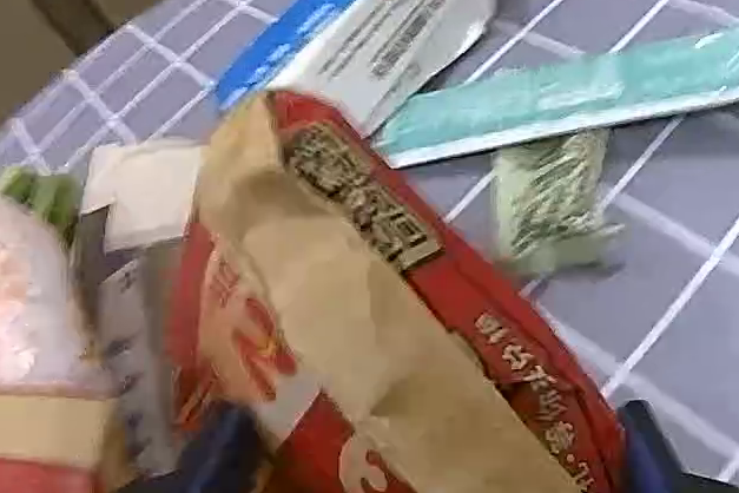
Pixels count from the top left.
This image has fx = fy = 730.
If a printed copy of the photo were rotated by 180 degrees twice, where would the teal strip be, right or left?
right
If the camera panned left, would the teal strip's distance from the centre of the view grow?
yes
